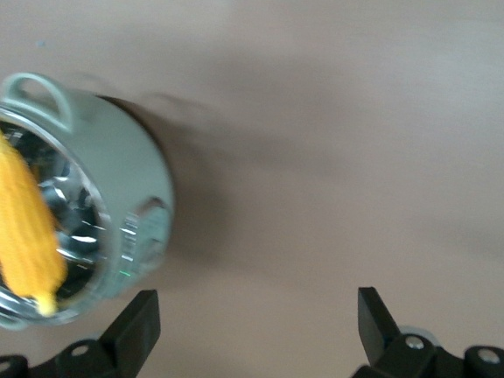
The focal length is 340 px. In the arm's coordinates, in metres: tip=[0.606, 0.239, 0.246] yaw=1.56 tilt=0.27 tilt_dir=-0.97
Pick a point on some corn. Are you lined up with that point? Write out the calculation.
Corn: at (31, 264)
Spot straight below the gripper: (317, 164)
Gap right in the image ≈ -0.270 m
Gap up in the image ≈ -0.078 m
Image right, in the arm's axes = (cos(yaw), sin(yaw)) = (cos(1.56), sin(1.56)) = (0.011, 1.000)
Image up, in the arm's axes = (-sin(yaw), cos(yaw)) = (-1.000, 0.011)
Move = gap right · image right + gap up · image up = -0.270 · (0.011, 1.000) + (-0.078) · (-1.000, 0.011) = (0.075, -0.271) m
Target = tip + move = (0.606, 0.239) + (0.075, -0.271) = (0.681, -0.032) m
Distance to move = √(0.075² + (-0.271)²) = 0.281 m
Lined up (within 0.02 m)? 0.281 ≥ 0.02, so no
